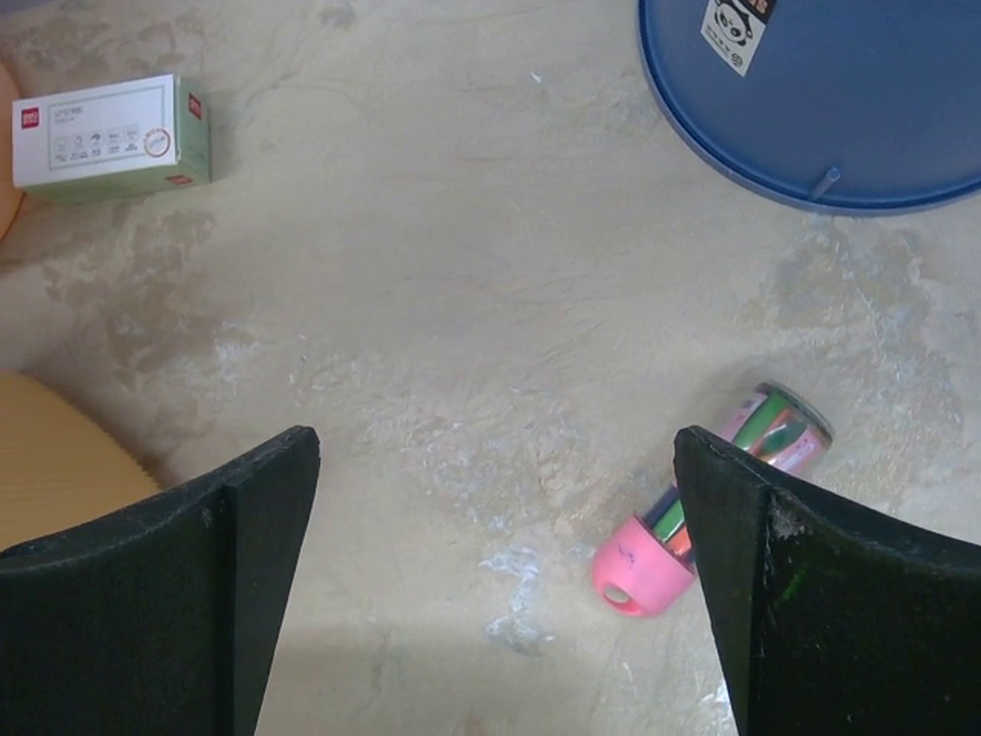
Distance of the small box seen at x=108, y=137 from the gripper fingertips in millimeters? Roughly is fine.
Approximately 348 mm.
